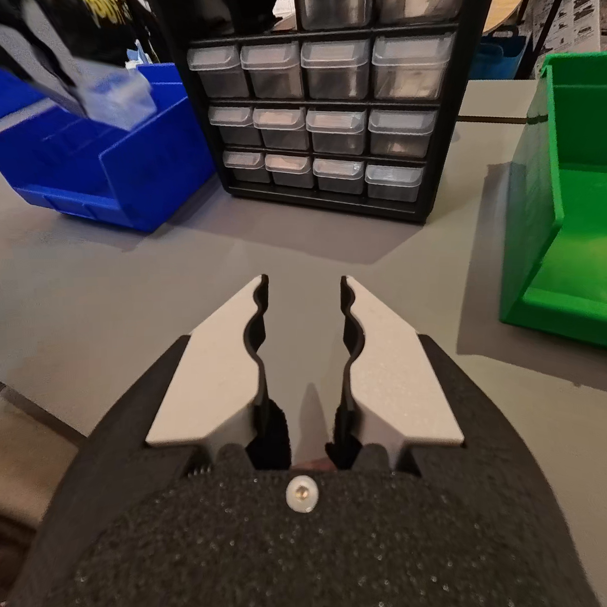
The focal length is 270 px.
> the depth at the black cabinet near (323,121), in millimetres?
257
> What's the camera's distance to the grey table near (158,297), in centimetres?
29.1
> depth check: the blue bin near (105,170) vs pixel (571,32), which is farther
pixel (571,32)
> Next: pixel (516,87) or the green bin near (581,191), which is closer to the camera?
green bin near (581,191)
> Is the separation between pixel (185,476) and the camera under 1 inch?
No.
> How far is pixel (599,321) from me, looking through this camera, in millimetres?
165
